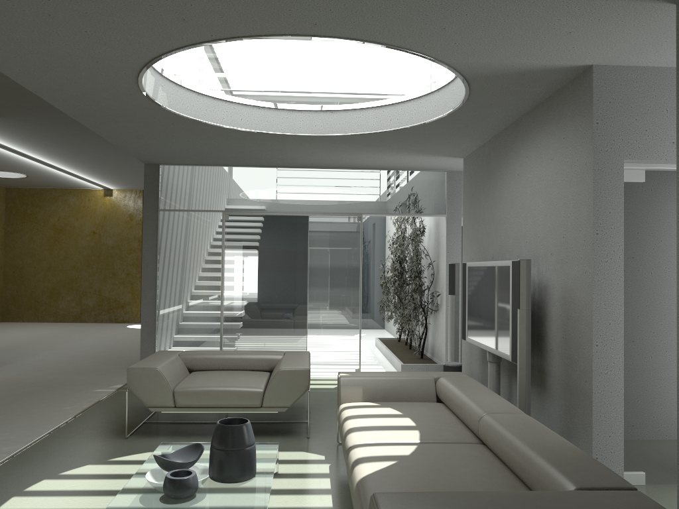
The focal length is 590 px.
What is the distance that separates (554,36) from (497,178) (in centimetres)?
238

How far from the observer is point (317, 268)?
297 inches

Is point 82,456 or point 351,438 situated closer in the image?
point 351,438

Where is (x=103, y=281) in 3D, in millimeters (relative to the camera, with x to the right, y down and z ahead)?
(-5788, 659, 14439)

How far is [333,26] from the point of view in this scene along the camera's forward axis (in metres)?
3.19

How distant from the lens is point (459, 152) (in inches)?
256

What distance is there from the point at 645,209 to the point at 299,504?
2.90m

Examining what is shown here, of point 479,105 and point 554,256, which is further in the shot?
point 479,105

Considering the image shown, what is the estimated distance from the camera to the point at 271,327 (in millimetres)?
7488

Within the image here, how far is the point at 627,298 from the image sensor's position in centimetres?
387

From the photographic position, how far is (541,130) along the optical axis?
14.9 ft

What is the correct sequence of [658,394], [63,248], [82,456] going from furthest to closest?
[63,248] > [82,456] > [658,394]

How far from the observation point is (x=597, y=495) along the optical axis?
2119mm

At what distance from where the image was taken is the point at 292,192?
7.59 m

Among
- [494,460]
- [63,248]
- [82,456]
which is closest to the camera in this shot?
[494,460]

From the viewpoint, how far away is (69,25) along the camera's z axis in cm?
323

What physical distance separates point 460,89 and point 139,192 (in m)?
11.6

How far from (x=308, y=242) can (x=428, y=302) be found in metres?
2.27

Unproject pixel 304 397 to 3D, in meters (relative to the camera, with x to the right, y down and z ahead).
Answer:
(-0.37, 1.54, 6.31)

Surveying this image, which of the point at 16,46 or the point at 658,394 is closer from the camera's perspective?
the point at 16,46

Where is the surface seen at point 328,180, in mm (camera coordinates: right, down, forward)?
(-142, -957, 7615)

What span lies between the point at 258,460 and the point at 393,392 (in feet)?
3.96

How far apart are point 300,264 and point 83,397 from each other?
2.92m
